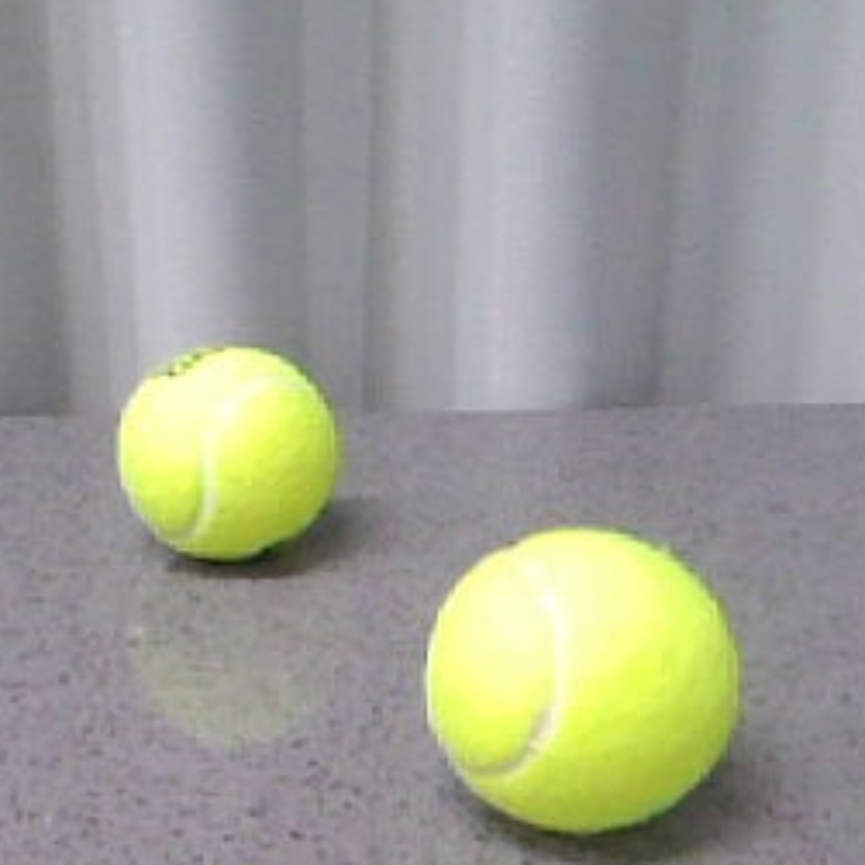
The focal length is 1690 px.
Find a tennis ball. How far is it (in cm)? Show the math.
Position in the image: (580, 670)
Endpoints: (470, 570), (687, 787)
Apparent span = sqrt((687 - 470)^2 + (787 - 570)^2) = 307 px
Real span: about 6.4 cm
Distance = focal length * real span / apparent span = 1690 * 6.4 / 307 = 35.2 cm
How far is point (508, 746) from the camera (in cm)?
35.3
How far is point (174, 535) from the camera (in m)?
0.516
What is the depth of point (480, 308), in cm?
66.3
